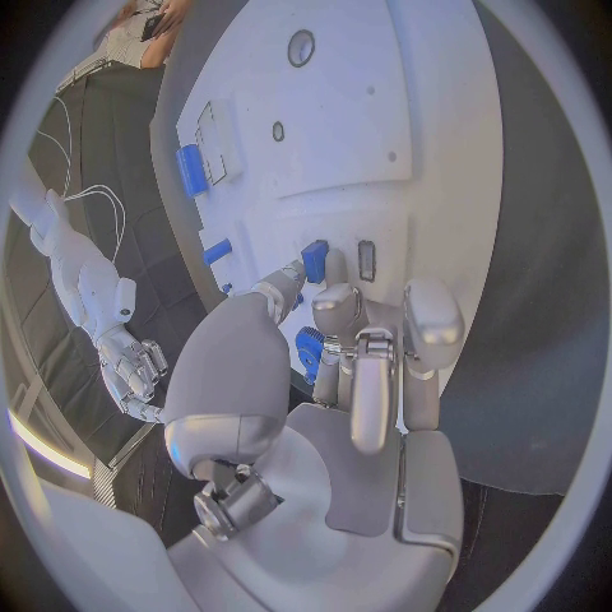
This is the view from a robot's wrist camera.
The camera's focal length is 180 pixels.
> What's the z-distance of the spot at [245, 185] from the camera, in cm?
Close to 16 cm.
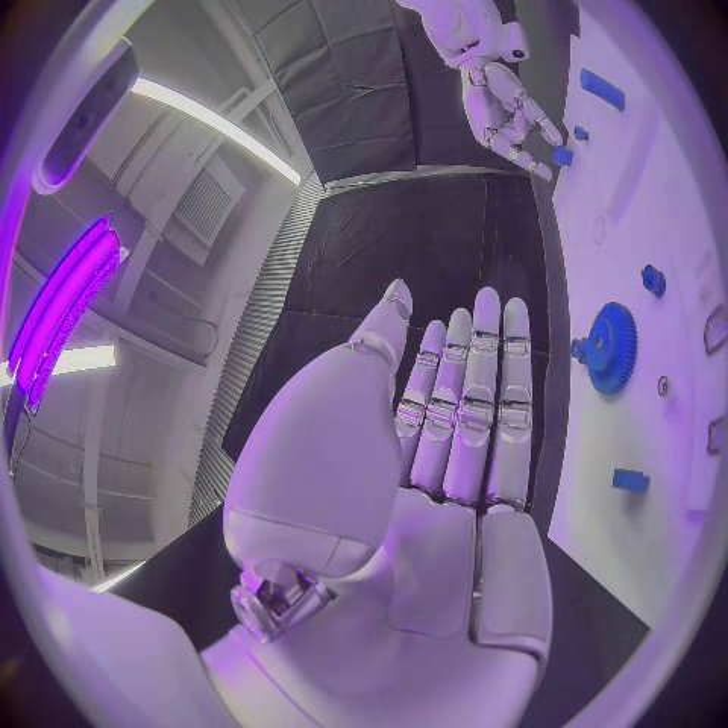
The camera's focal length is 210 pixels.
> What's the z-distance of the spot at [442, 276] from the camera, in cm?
Close to 74 cm.
